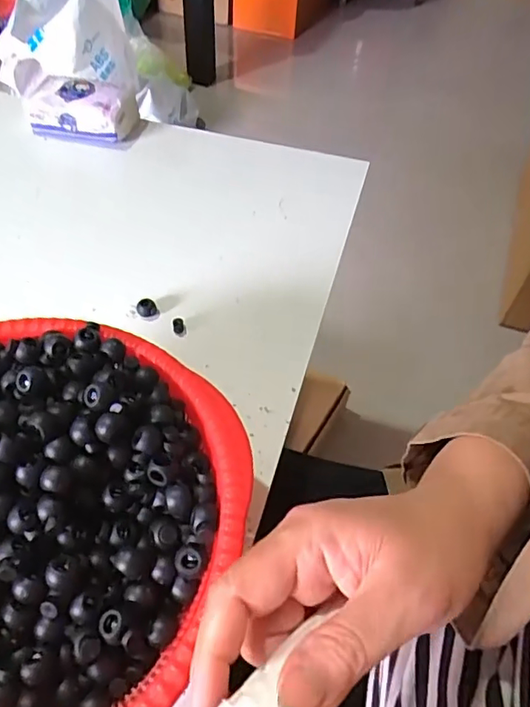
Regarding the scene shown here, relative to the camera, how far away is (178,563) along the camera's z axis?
0.855 feet

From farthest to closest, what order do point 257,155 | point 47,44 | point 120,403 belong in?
1. point 47,44
2. point 257,155
3. point 120,403

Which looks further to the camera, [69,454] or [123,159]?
[123,159]

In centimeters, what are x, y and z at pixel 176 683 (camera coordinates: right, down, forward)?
(-3.5, 12.9, 21.5)

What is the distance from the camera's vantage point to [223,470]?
0.898 ft

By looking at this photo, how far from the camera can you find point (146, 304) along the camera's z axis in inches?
17.32

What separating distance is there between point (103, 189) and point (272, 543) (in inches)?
22.59

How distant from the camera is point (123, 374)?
11.80 inches

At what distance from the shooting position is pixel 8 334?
0.322 meters

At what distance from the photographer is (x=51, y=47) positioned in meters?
1.158

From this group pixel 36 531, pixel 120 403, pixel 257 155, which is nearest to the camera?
pixel 36 531

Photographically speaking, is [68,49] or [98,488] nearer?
[98,488]

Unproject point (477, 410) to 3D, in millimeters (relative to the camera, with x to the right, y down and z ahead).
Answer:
(112, 30, 291)

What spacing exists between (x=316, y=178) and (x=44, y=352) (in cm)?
43.2

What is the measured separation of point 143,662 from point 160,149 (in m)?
0.524

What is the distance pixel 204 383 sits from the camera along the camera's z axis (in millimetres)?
305

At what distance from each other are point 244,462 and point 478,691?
0.144 metres

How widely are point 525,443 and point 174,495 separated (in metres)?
0.169

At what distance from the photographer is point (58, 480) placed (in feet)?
0.846

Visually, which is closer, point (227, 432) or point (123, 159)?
point (227, 432)

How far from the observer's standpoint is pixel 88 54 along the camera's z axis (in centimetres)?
119.0

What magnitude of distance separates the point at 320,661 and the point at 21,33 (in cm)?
151.6

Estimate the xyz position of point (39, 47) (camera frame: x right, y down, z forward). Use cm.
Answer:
(-50.4, -68.5, 116.1)
